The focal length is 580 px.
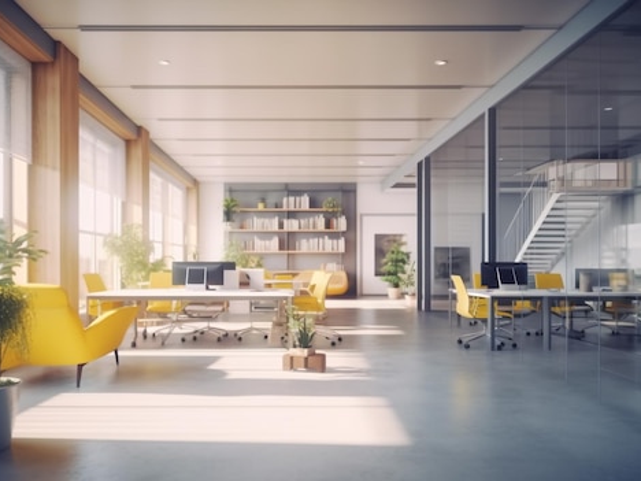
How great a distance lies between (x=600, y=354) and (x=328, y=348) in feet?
10.8

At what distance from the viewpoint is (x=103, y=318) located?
5290mm

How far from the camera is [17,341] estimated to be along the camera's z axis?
356 cm

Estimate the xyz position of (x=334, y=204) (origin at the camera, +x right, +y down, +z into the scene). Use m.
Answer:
(0.40, -1.01, 16.37)

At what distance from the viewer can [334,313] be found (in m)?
11.8

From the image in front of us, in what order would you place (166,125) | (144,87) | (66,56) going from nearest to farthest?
(66,56)
(144,87)
(166,125)

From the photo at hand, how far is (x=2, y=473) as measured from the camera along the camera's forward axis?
2974 mm

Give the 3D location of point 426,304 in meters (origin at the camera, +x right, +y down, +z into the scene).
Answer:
(2.30, 1.40, 12.72)

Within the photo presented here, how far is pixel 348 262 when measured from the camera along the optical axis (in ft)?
54.9

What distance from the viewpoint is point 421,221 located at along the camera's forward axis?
13.1m

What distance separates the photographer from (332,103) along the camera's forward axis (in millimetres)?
8621

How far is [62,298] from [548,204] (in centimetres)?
1014

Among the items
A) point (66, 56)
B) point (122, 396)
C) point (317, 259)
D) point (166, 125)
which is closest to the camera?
point (122, 396)

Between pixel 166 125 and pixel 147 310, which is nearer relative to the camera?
pixel 147 310

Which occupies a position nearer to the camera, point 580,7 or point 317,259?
point 580,7

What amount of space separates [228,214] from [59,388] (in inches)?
446

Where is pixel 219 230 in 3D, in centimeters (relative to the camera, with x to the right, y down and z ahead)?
(-292, -28, 1652)

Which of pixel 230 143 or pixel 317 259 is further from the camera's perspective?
pixel 317 259

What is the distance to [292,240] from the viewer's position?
16419 mm

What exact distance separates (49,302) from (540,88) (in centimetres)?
631

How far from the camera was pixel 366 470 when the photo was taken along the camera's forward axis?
3107mm

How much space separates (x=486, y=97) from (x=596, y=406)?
16.0 ft

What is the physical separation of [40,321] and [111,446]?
73.1 inches
